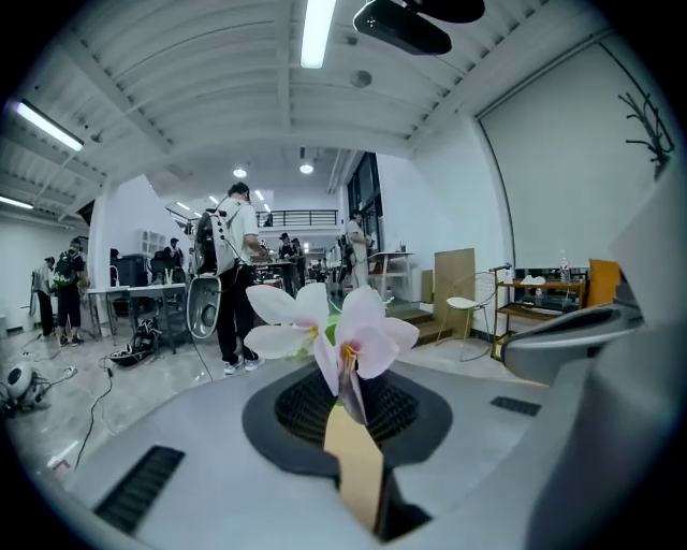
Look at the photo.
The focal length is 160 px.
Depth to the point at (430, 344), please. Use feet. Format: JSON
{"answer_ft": 5.1}
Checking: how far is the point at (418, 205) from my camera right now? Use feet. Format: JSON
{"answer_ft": 7.7}
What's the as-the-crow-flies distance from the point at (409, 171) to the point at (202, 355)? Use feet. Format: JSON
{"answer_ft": 13.0}
